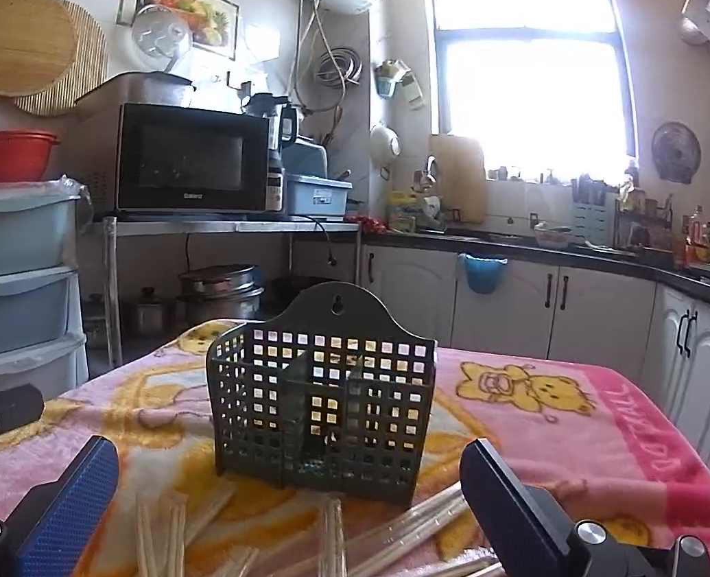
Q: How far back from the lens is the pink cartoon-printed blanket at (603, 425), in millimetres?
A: I'd say 445mm.
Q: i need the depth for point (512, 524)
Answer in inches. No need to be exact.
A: Estimated at 3in.
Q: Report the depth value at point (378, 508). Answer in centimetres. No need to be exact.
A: About 30cm.
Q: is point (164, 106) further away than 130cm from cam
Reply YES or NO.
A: NO
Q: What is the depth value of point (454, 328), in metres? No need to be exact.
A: The depth is 1.67m.
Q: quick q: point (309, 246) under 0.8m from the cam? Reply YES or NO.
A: NO
